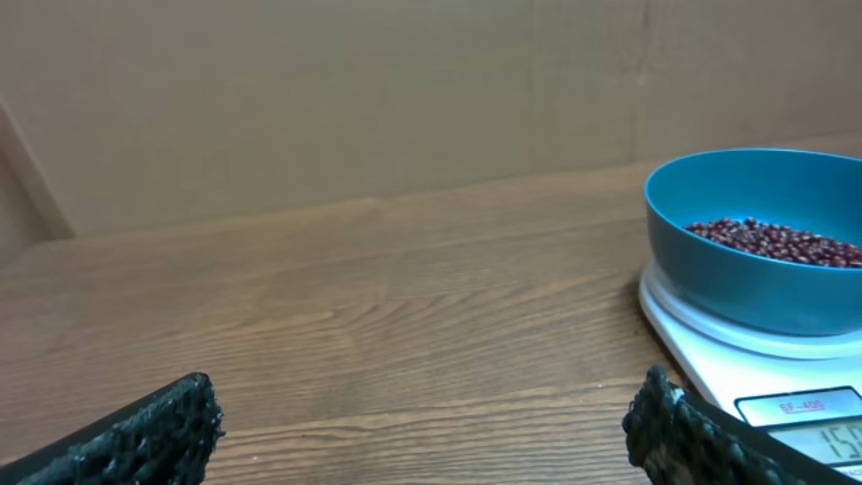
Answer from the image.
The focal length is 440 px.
<question>How much reach is still needed along the approach axis to get level with the bowl at column 761, row 283? A rough figure will do.</question>
<answer>132 mm</answer>
<question>How far forward must the end effector still travel before its fingertips draw level with the scale at column 734, row 361? A rough figure will do.</question>
<answer>139 mm</answer>
<question>Left or right of the gripper: the bowl at column 761, row 283?</question>
<answer>right</answer>
